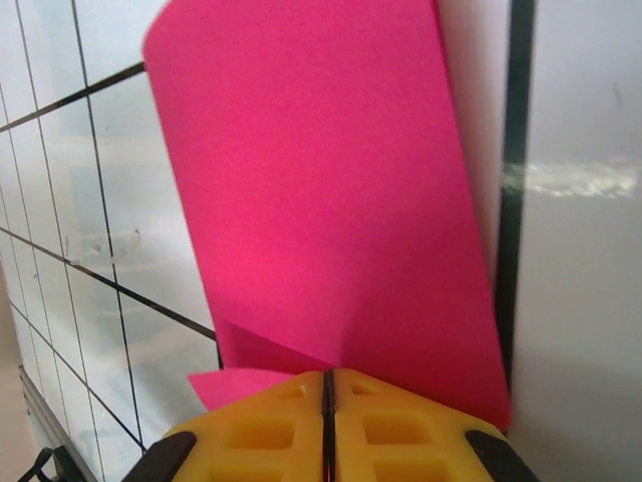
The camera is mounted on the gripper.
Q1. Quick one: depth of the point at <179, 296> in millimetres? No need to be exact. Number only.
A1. 163

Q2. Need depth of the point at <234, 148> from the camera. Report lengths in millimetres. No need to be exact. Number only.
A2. 113

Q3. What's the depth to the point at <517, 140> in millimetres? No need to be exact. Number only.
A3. 65

